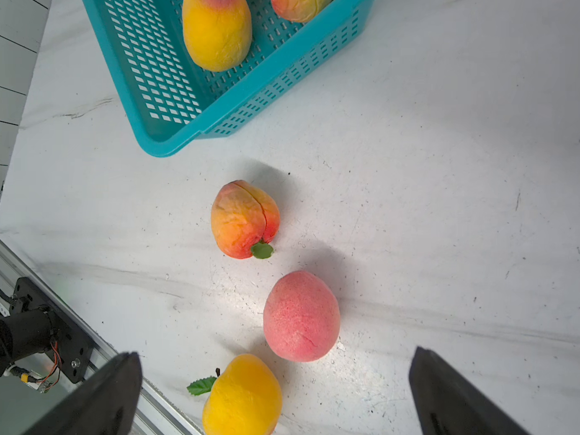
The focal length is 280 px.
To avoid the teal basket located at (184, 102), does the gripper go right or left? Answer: right
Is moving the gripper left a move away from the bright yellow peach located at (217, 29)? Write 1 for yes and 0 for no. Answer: 0
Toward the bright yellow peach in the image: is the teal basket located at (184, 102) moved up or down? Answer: up
